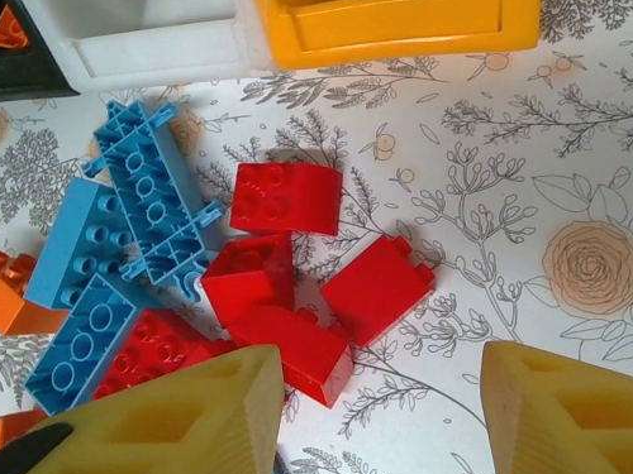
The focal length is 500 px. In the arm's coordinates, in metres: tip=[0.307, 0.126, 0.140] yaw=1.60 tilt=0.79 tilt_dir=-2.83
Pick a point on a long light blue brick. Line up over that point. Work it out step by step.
Long light blue brick: pixel (157, 199)
Where the gripper would land: (462, 347)
Error right in the image: about -0.144 m
Error up in the image: about 0.073 m
Image right, in the arm's axes = (cos(yaw), sin(yaw)) = (cos(1.60), sin(1.60)) = (-0.029, 1.000)
Image up, in the arm's axes = (-sin(yaw), cos(yaw)) = (-1.000, -0.029)
Move = error right * image right + error up * image up = -0.144 * (-0.029, 1.000) + 0.073 * (-1.000, -0.029) = (-0.069, -0.146) m
Goal = tip + move = (0.307, 0.126) + (-0.069, -0.146) = (0.238, -0.020) m
Distance to move = sqrt((-0.069)^2 + (-0.146)^2) = 0.161 m
Already lined up (within 0.02 m)? 0.161 >= 0.02, so no
